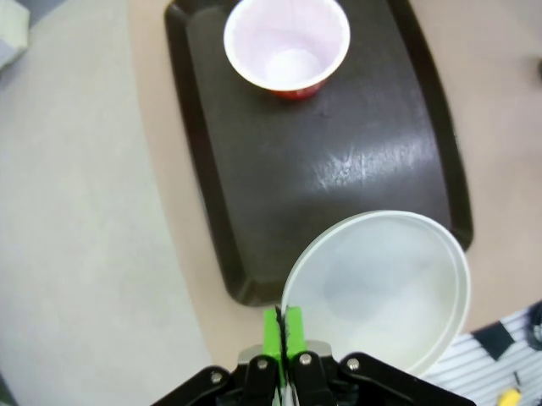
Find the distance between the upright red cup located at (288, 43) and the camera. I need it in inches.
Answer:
About 11.9 in.
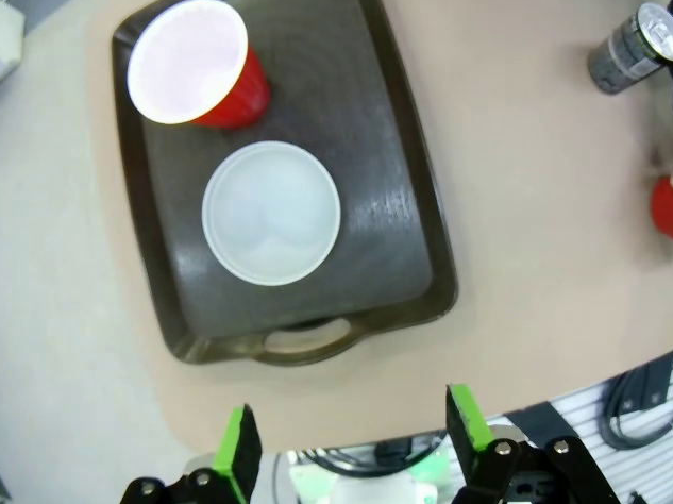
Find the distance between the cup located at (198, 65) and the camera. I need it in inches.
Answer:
About 12.0 in.
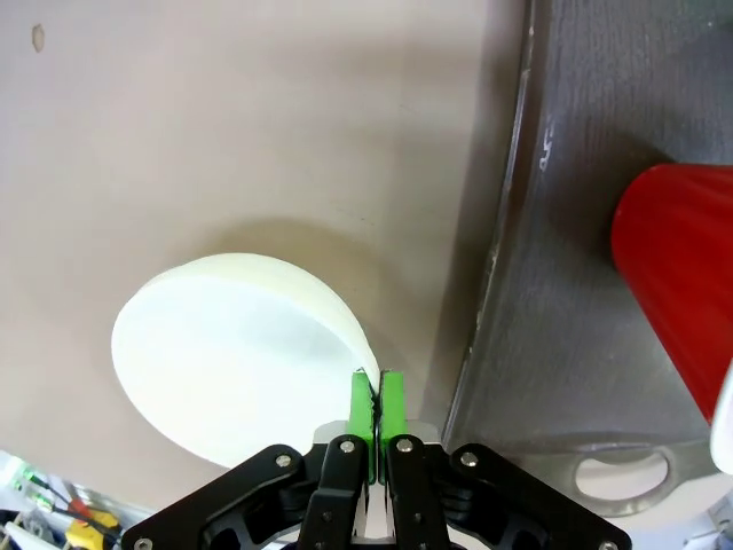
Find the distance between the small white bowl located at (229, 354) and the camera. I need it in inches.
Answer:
About 5.9 in.
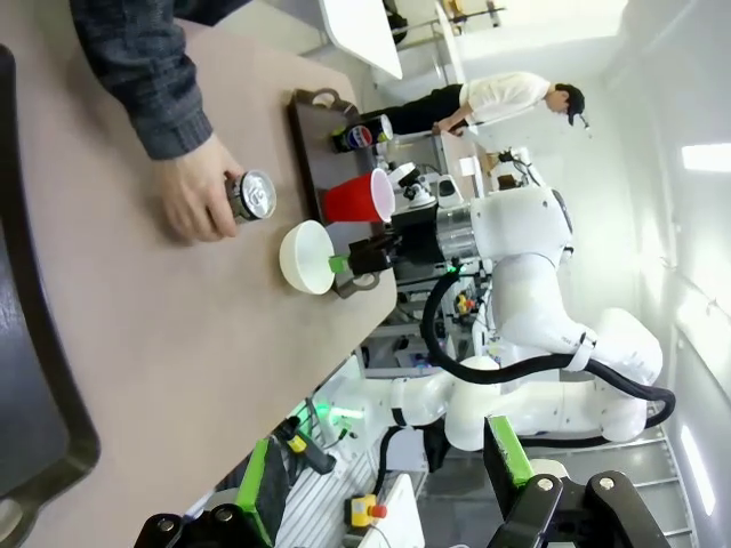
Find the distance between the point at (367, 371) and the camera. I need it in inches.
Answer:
About 114.6 in.
